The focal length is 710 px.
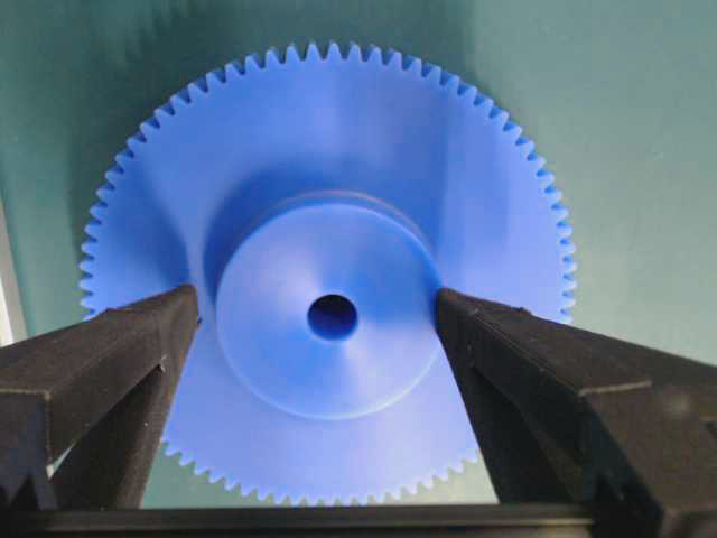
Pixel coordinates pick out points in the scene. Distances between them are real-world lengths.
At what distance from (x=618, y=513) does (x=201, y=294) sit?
0.370 ft

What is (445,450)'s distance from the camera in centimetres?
18.9

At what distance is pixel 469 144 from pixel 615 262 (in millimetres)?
59

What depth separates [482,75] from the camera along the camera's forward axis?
0.576ft

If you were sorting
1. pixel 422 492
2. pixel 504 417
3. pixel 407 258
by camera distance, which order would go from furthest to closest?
pixel 422 492 → pixel 407 258 → pixel 504 417

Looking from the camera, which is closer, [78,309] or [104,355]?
[104,355]

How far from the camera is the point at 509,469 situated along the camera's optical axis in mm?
130

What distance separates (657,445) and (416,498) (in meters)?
0.14

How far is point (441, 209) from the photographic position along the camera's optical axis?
170 millimetres

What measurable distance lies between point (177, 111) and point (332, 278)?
2.04 inches

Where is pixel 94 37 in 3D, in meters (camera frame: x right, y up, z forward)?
(-0.060, 0.054, 0.169)

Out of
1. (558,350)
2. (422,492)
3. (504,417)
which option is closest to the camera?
(558,350)

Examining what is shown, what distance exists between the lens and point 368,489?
19.3 centimetres

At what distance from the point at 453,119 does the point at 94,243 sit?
8.9 cm

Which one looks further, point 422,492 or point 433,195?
point 422,492

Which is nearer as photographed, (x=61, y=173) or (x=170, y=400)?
(x=170, y=400)

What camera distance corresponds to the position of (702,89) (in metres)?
0.18

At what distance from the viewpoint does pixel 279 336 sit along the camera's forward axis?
0.556 ft

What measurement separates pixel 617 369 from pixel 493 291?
76 millimetres

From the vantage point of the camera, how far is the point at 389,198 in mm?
169

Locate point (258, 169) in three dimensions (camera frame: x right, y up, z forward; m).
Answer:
(-0.020, 0.022, 0.166)

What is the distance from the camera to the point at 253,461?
189 millimetres

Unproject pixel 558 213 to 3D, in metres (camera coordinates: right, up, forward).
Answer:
(0.052, 0.012, 0.172)
